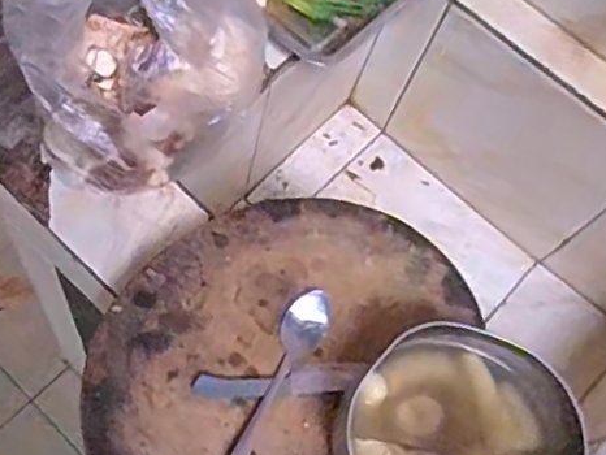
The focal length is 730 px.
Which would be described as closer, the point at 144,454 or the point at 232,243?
the point at 144,454

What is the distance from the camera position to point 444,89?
1028 mm

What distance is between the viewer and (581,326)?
106.7 cm

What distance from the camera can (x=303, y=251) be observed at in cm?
68.1

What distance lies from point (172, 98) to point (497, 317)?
0.587m

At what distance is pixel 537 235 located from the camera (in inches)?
42.17

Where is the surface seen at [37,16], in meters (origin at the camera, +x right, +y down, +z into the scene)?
(-0.221, -0.175, 0.595)

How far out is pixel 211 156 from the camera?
760mm

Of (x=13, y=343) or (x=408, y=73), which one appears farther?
(x=13, y=343)

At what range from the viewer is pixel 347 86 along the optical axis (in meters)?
1.116

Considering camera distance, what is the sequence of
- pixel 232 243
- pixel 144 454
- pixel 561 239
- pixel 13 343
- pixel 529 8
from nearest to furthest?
1. pixel 144 454
2. pixel 232 243
3. pixel 529 8
4. pixel 561 239
5. pixel 13 343

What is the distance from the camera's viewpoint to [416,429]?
58.9cm

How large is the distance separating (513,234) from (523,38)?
0.947 ft

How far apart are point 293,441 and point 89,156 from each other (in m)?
0.340

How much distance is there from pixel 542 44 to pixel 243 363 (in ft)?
1.744

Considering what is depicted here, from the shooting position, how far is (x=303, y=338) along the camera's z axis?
64.1cm

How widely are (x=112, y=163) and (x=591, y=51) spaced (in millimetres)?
543

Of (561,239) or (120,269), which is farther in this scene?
(561,239)

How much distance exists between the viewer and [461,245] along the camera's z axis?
3.470 feet

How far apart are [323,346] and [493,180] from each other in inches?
19.53

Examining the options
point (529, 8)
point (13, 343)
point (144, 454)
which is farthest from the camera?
point (13, 343)

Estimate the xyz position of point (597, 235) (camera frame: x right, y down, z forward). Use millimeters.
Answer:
(368, 15, 1006)

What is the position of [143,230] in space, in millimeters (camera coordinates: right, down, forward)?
(-161, 3, 722)
